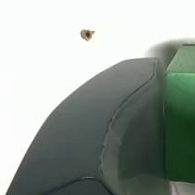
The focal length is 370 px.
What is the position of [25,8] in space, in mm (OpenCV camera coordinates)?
(-31, -40, 172)

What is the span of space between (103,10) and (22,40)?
0.043 meters

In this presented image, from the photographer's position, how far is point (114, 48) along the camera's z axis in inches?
6.48

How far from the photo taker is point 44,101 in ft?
0.614

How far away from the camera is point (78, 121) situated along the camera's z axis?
0.305 ft

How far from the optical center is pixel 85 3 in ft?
0.529

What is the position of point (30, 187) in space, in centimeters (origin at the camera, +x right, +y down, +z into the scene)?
(-1.3, 1.8, 7.8)

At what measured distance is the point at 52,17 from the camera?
0.169m

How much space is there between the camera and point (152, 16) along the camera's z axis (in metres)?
0.153

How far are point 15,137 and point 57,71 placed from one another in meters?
0.047

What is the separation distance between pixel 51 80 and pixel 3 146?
51mm

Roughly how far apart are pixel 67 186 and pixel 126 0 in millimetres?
100

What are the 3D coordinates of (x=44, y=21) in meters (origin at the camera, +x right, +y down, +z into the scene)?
(-0.023, -0.034, 0.171)

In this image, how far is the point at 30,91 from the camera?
0.188 metres

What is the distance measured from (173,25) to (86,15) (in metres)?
0.039

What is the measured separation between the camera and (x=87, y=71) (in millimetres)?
173

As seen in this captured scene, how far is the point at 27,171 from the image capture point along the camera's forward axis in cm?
8.3
